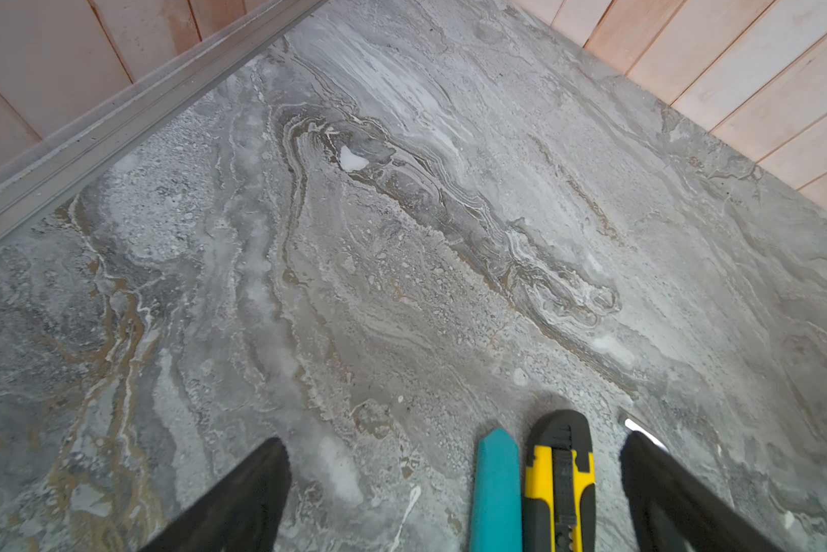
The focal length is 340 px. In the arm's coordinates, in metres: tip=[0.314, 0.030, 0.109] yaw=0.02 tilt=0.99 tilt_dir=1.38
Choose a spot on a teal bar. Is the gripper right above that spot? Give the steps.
Teal bar: pixel (495, 487)
Where the gripper would land: (393, 455)
Error right in the picture ≈ 0.055 m
Error up in the picture ≈ -0.015 m
Picture right, in the arm's axes = (cos(yaw), sin(yaw)) = (cos(0.02), sin(0.02)) = (1.000, 0.020)
Picture up, in the arm's axes = (-sin(yaw), cos(yaw)) = (-0.020, 1.000)
Move = error right × picture right + error up × picture up = 0.055 × (1.000, 0.020) + (-0.015) × (-0.020, 1.000) = (0.055, -0.014) m
New position = tip + move = (0.314, 0.030) + (0.055, -0.014) = (0.369, 0.016) m
Distance to move = √(0.055² + (-0.014)²) = 0.057 m
Lined up (within 0.02 m)? 0.057 ≥ 0.02, so no
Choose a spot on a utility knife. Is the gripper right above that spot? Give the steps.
Utility knife: pixel (557, 478)
Where the gripper would land: (393, 455)
Error right in the picture ≈ 0.088 m
Error up in the picture ≈ -0.012 m
Picture right, in the arm's axes = (cos(yaw), sin(yaw)) = (cos(0.02), sin(0.02)) = (1.000, 0.020)
Picture up, in the arm's axes = (-sin(yaw), cos(yaw)) = (-0.020, 1.000)
Move = error right × picture right + error up × picture up = 0.088 × (1.000, 0.020) + (-0.012) × (-0.020, 1.000) = (0.088, -0.010) m
New position = tip + move = (0.314, 0.030) + (0.088, -0.010) = (0.402, 0.020) m
Distance to move = √(0.088² + (-0.010)²) = 0.089 m
Lined up (within 0.02 m)? 0.089 ≥ 0.02, so no
